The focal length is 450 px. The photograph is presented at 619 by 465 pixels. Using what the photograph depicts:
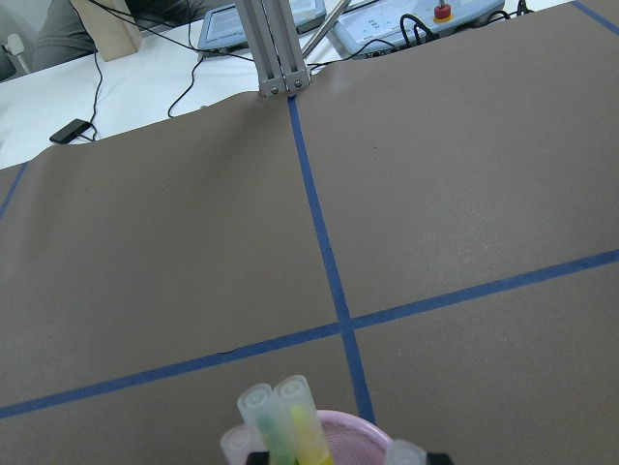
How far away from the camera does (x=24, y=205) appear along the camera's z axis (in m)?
0.595

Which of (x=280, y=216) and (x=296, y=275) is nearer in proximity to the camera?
(x=296, y=275)

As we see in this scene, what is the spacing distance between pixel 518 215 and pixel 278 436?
29.7cm

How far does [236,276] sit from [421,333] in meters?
0.176

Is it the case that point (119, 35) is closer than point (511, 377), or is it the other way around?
point (511, 377)

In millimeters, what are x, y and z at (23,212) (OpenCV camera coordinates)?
(-372, -25, 584)

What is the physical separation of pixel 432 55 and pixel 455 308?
39.7 cm

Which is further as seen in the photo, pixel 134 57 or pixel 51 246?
pixel 134 57

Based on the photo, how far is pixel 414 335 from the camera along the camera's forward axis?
33.4 centimetres

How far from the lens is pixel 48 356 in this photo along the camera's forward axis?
1.333 ft

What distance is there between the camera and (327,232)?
0.428 metres

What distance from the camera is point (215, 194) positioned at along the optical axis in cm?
51.1

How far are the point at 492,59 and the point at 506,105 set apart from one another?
0.103 metres

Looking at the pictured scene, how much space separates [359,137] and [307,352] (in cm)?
27.2

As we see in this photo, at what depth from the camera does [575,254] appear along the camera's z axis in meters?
0.348

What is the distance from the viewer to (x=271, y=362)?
1.137 feet

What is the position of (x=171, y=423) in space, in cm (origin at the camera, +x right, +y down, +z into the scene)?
(-10.1, 14.2, 33.2)

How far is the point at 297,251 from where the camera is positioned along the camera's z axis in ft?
1.376

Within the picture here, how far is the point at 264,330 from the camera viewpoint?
36.8 cm

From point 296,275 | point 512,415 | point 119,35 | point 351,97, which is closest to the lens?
point 512,415

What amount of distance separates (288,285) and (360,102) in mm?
284

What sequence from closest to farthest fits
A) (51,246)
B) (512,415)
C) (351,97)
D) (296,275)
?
1. (512,415)
2. (296,275)
3. (51,246)
4. (351,97)

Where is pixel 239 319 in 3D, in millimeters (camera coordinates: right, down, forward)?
(-59, 74, 383)
